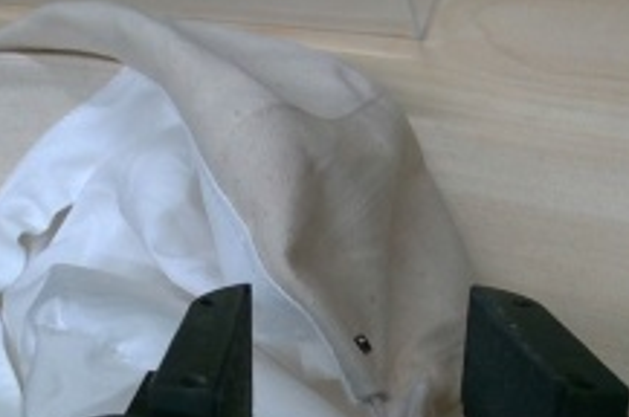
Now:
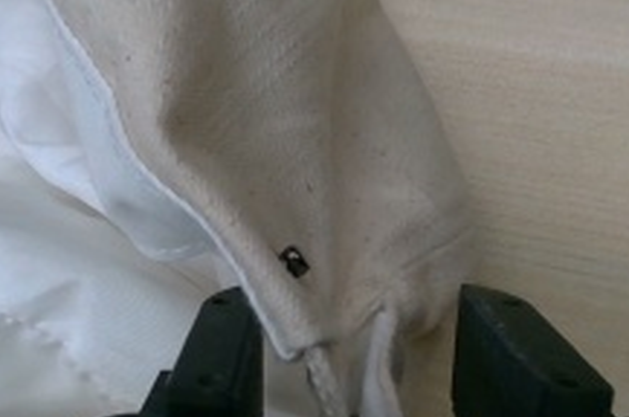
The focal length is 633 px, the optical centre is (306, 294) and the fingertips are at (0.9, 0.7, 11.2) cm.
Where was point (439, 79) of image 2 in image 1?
[467, 220]
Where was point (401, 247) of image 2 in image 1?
[433, 342]
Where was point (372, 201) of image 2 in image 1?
[414, 308]
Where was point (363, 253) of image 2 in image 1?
[406, 344]
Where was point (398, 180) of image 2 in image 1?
[433, 295]
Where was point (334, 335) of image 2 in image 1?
[387, 393]
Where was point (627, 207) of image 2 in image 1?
[612, 323]
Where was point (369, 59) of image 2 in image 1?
[415, 208]
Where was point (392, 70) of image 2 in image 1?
[431, 215]
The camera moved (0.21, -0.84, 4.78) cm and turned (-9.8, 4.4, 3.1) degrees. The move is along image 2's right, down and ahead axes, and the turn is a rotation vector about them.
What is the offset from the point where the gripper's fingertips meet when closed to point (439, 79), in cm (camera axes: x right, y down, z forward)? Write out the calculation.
Same point in image 1: (467, 220)
Lens distortion: small
With the camera's turn undone = (467, 220) rotated by (9.8, -4.4, -3.1) degrees = (414, 101)
Parallax in x = 414 − 439 = -25 px
Pixels from centre = 414 − 306 = 108 px
Depth = (focal length × move right − pixels from centre × move ahead) ÷ parallax = (633 × 0.21 − 108 × 4.78) ÷ (-25) = (132.93 − 516.24) ÷ (-25) = -383.31 ÷ (-25) = 15.3 cm
Right of the camera = (x − centre x) × depth ÷ focal length = (439 − 306) × 15.3 ÷ 633 = 3.2 cm
Down from the camera = (y − centre y) × depth ÷ focal length = (79 − 294) × 15.3 ÷ 633 = -5.2 cm
Offset = (right, down, depth) − fingertips = (3.2, -5.2, 15.3) − (0.9, 0.7, 11.2) = (2.3, -5.9, 4.1) cm
Between the fingers? no
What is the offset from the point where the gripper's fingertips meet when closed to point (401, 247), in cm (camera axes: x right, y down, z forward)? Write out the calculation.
Same point in image 1: (433, 342)
Lens distortion: small
With the camera's turn undone = (433, 342) rotated by (9.8, -4.4, -3.1) degrees = (383, 228)
Parallax in y = 228 − 247 = -19 px
Pixels from centre = 228 − 294 = -66 px
Depth = (focal length × move down − pixels from centre × move ahead) ÷ parallax = (633 × (-0.84) − (-66) × 4.78) ÷ (-19) = (-531.72 − (-315.48)) ÷ (-19) = -216.24 ÷ (-19) = 11.4 cm
Right of the camera = (x − centre x) × depth ÷ focal length = (401 − 306) × 11.4 ÷ 633 = 1.7 cm
Down from the camera = (y − centre y) × depth ÷ focal length = (247 − 294) × 11.4 ÷ 633 = -0.8 cm
Offset = (right, down, depth) − fingertips = (1.7, -0.8, 11.4) − (0.9, 0.7, 11.2) = (0.8, -1.5, 0.2) cm
Between the fingers? maybe
